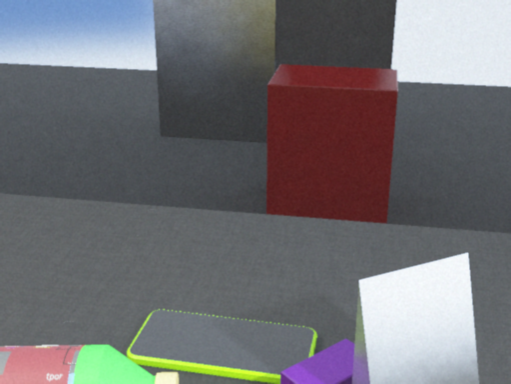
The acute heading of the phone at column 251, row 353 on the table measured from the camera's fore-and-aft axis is 78 deg.
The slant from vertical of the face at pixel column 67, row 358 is 86 deg.
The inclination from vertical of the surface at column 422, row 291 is 17 deg.
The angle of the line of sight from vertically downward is 66 deg.
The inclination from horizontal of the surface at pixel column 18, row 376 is 27 deg.
